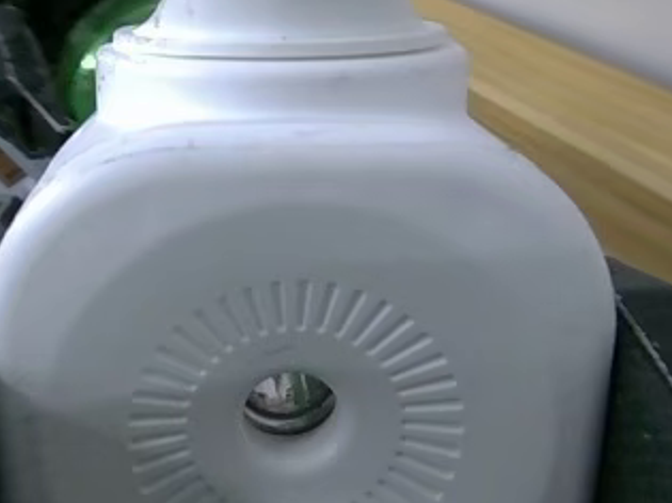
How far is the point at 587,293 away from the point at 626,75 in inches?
17.85

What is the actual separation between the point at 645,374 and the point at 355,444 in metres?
0.026

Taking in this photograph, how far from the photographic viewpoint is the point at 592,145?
475 millimetres

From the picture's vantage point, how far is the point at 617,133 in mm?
472

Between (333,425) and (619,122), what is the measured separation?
17.15 inches

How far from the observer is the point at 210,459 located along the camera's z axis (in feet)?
0.249

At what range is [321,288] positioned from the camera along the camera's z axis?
0.237ft

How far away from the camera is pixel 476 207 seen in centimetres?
7.3

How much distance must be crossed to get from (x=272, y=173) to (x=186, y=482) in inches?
1.16

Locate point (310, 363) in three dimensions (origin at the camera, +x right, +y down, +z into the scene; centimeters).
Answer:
(-0.2, 1.0, 7.5)

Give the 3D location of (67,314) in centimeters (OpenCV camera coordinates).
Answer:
(-2.3, 0.5, 6.8)

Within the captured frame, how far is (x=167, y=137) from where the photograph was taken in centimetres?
6.8

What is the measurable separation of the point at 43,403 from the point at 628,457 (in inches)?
2.04

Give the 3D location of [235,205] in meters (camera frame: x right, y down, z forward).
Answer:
(-0.008, -0.004, 0.068)

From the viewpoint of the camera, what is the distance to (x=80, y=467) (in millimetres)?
73

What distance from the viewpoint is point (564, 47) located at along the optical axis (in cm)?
53.4

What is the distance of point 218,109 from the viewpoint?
0.237 feet
